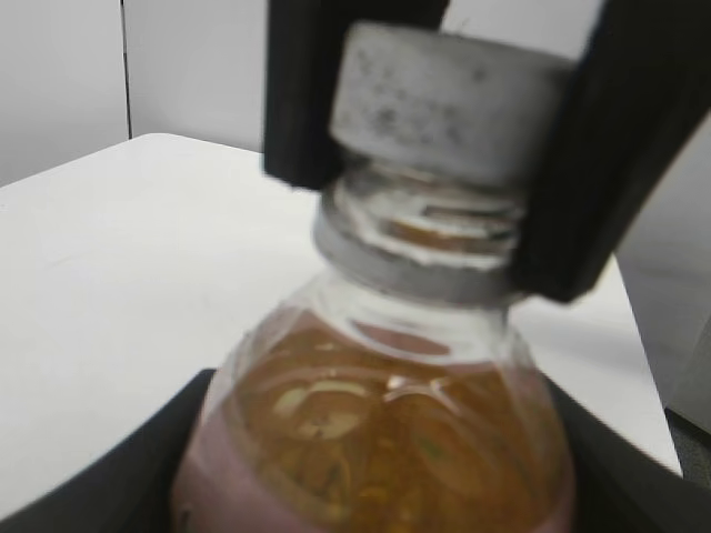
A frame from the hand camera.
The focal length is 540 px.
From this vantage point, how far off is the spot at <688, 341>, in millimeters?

649 mm.

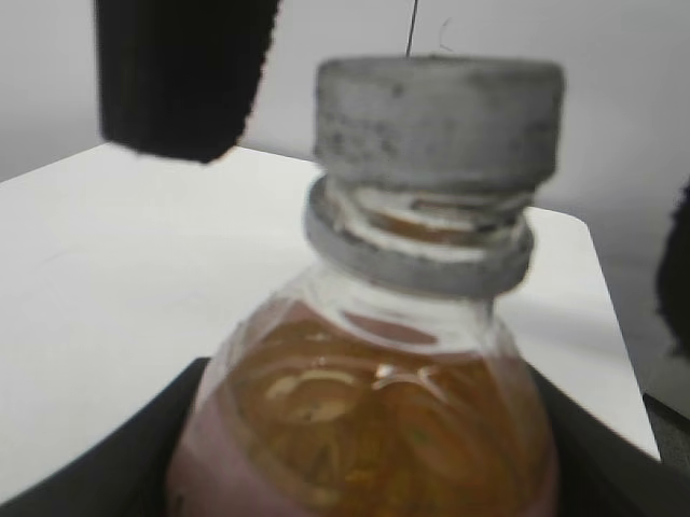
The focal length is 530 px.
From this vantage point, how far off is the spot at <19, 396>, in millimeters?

290 mm.

